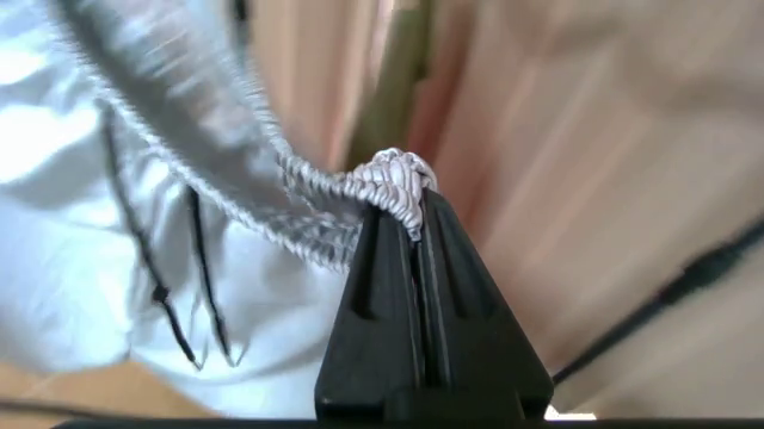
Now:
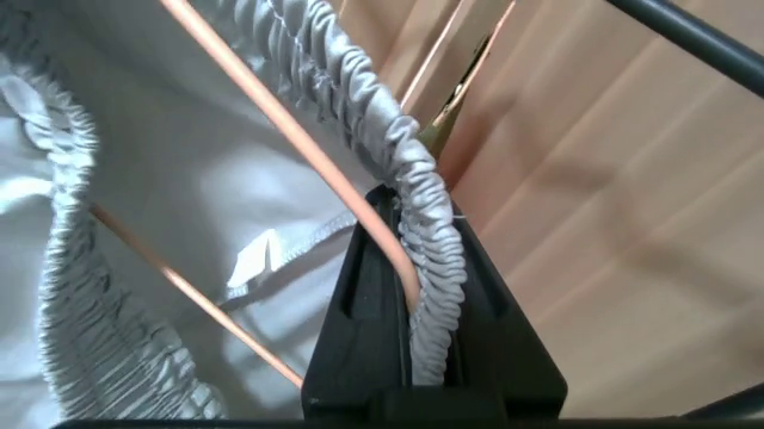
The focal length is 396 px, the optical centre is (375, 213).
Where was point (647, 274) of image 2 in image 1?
[693, 117]
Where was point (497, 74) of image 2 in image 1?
out of view
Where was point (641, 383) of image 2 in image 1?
[707, 234]
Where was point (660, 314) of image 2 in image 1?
[716, 155]
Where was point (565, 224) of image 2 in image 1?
[591, 89]
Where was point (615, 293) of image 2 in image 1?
[661, 148]
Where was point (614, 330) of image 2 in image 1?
[667, 187]
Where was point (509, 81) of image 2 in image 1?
out of view
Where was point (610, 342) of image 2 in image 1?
[666, 201]
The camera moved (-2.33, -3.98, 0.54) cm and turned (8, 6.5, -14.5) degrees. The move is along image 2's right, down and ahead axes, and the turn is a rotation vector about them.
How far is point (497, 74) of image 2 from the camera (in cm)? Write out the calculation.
Same point in image 1: out of view, so can't triangulate
Depth ≈ 58.2 cm
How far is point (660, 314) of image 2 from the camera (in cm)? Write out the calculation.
Same point in image 1: (716, 155)
Lens distortion: small
Without the rotation = (716, 155) rotated by (-8, -6.5, 14.5) degrees = (643, 287)
Disparity in y = 287 − 314 = -27 px
Pixels from centre = 287 − 213 = 74 px
Depth = (focal length × move down − pixels from centre × move ahead) / disparity = (396 × (-3.98) − 74 × 0.54) / (-27) = (-1576.08 − 39.96) / (-27) = -1616.04 / (-27) = 59.9 cm
